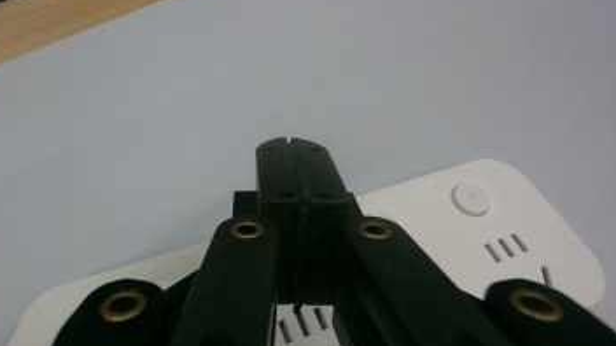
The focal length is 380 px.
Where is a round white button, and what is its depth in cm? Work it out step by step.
Position in the image: (469, 196)
Opposite edges: (452, 200), (489, 200)
Apparent size = 489 - 452 = 37 px
Physical size: about 1.6 cm
Depth = focal length * physical size / apparent size = 380 * 1.6 / 37 = 16.4 cm
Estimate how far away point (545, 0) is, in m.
0.300
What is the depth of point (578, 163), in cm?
20.9
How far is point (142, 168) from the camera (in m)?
0.196
